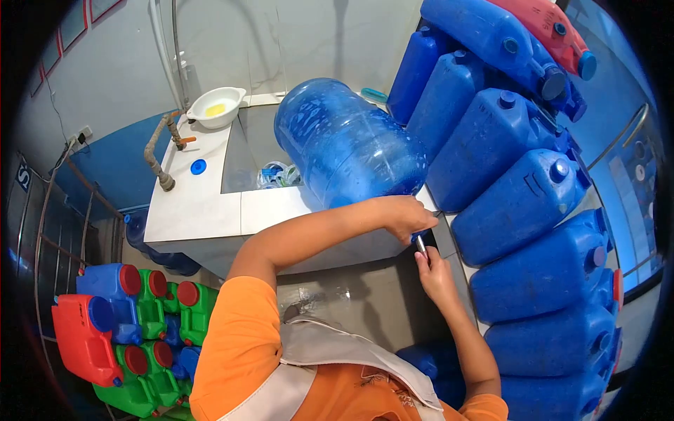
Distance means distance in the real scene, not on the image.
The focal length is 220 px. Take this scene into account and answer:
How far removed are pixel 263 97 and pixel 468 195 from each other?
0.823 m

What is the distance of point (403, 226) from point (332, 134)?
212 mm

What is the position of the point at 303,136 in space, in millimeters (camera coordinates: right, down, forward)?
(-82, -156, 437)

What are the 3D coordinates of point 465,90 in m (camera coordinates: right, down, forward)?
(0.313, -0.305, 0.421)

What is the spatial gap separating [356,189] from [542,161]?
0.402 metres

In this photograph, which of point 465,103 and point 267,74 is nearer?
point 465,103

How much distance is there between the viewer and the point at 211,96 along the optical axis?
0.614 m

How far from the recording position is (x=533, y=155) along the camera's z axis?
309 millimetres

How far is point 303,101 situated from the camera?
0.448 metres

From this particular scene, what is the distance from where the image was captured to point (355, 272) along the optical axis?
4.716ft

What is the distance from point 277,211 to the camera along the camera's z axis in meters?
0.554

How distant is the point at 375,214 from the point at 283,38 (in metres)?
0.736

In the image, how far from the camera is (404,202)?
0.364 meters

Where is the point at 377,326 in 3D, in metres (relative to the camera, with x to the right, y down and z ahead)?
(0.224, 0.744, 1.223)

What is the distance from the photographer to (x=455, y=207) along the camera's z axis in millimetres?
571

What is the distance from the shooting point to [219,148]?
615mm

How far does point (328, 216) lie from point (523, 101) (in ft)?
1.650

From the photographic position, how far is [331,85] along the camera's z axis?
471mm

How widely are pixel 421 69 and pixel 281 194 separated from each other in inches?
23.34
